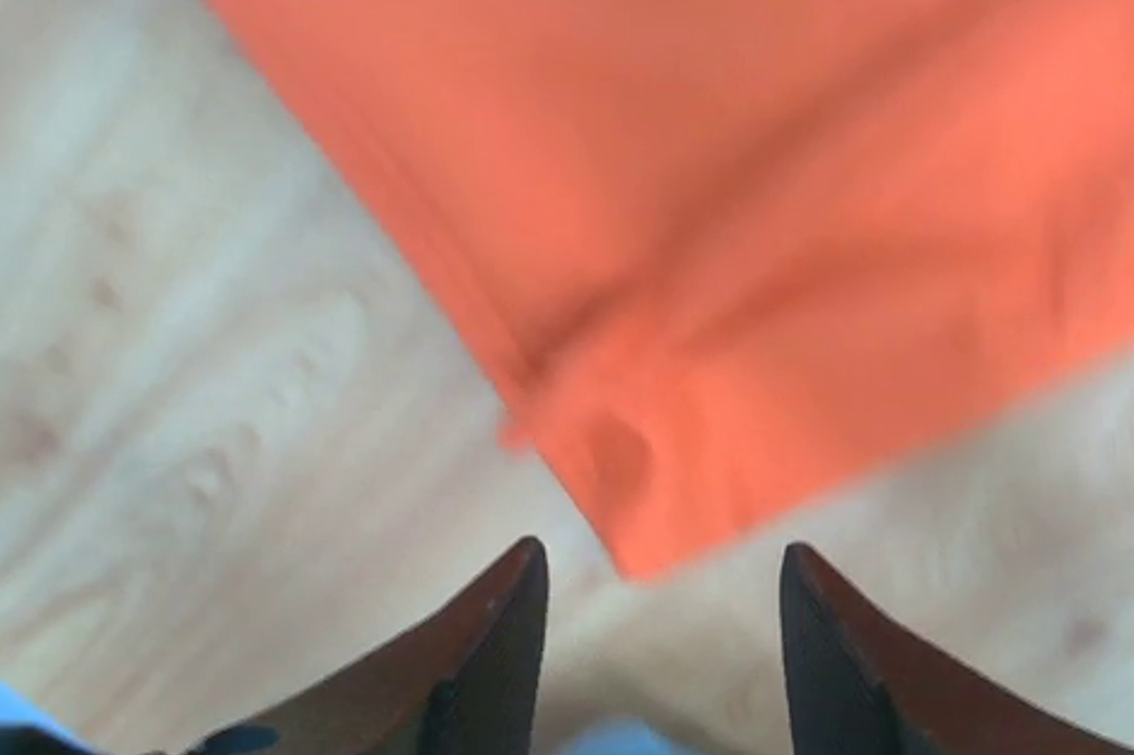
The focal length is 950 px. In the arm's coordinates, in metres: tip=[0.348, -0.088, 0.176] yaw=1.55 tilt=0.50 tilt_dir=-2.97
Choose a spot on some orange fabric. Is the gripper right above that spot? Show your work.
Orange fabric: at (778, 157)
Spot straight below the gripper: (718, 313)
Offset right in the picture: about 0.017 m
Offset up in the picture: about 0.048 m
Picture right, in the arm's axes = (cos(yaw), sin(yaw)) = (cos(1.55), sin(1.55)) = (0.021, 1.000)
Picture up, in the arm's axes = (-sin(yaw), cos(yaw)) = (-1.000, 0.021)
Move = offset right * picture right + offset up * picture up = 0.017 * (0.021, 1.000) + 0.048 * (-1.000, 0.021) = (-0.048, 0.018) m
Goal = tip + move = (0.348, -0.088) + (-0.048, 0.018) = (0.300, -0.070) m
Length of the move = sqrt((-0.048)^2 + 0.018^2) = 0.051 m
Lined up (within 0.02 m)? 0.051 >= 0.02, so no
